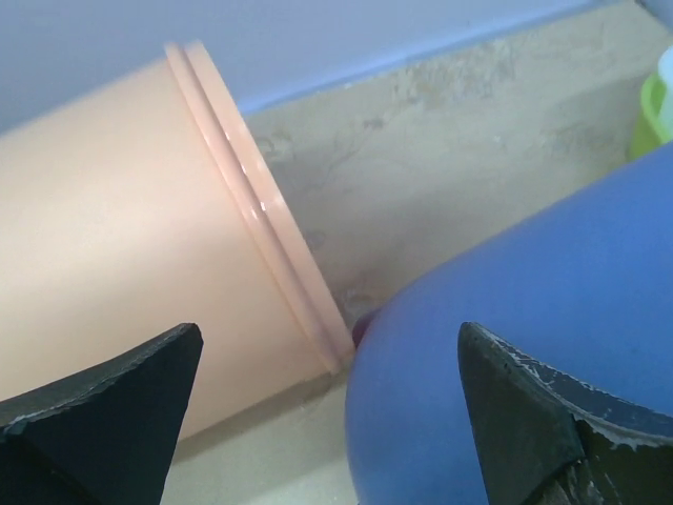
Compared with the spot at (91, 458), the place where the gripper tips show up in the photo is higher.
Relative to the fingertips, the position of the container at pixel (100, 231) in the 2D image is higher.
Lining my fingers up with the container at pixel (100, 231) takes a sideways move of 9.7 centimetres left.
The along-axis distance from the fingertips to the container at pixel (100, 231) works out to 5.1 centimetres.
